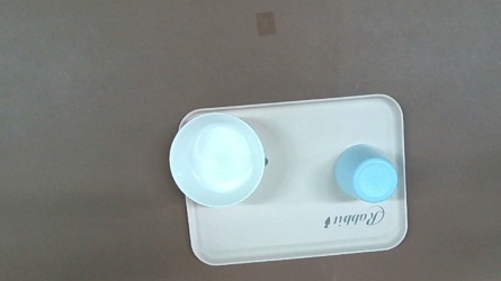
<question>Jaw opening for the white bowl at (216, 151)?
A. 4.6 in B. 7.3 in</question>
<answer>A. 4.6 in</answer>
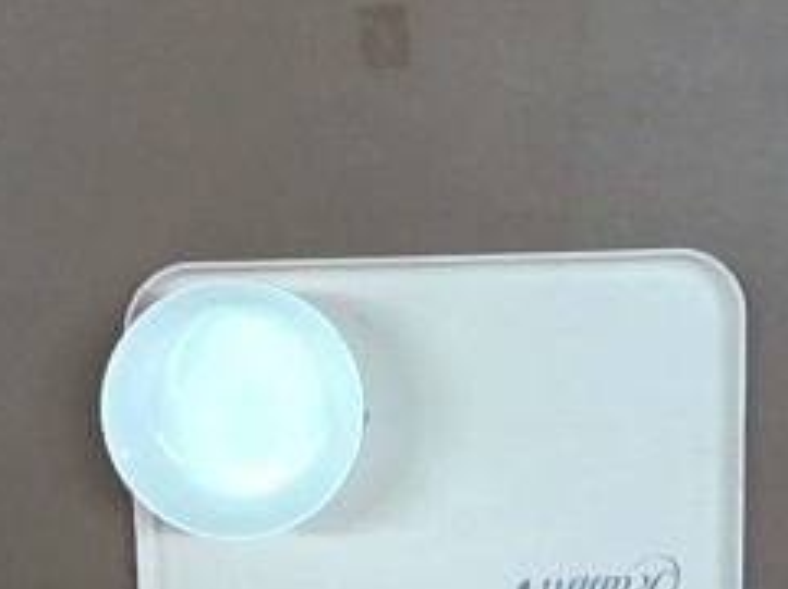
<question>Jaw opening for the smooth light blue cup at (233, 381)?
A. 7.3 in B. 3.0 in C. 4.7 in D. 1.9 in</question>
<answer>C. 4.7 in</answer>
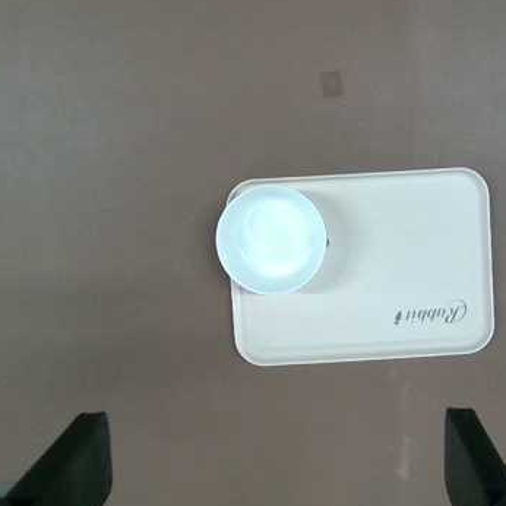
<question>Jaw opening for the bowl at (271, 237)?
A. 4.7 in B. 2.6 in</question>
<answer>A. 4.7 in</answer>
